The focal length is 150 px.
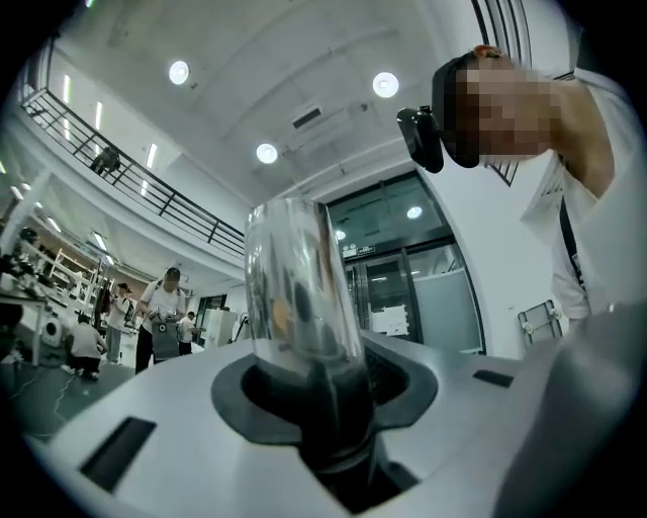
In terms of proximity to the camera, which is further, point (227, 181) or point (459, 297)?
point (227, 181)

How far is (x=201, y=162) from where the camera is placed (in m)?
3.140

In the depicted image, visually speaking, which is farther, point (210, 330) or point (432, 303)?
point (210, 330)

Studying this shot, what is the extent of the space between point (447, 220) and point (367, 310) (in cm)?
211.7

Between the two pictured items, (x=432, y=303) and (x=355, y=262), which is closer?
(x=432, y=303)

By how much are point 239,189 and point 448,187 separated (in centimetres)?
535.8

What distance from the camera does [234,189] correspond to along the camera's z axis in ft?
13.293

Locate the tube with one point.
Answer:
(300,294)

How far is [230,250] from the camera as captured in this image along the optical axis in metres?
3.768

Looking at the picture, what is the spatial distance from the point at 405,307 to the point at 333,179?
3382 mm

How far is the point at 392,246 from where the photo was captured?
2646mm

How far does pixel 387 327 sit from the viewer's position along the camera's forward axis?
220.0cm

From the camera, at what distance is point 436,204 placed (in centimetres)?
254.3

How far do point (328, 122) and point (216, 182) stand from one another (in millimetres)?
3419

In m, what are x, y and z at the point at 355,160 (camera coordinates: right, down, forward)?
(0.800, -2.250, 3.249)

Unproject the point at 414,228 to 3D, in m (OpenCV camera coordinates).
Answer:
(1.809, -0.521, 2.673)

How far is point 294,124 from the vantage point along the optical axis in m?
2.503

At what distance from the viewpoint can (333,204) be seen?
4156mm
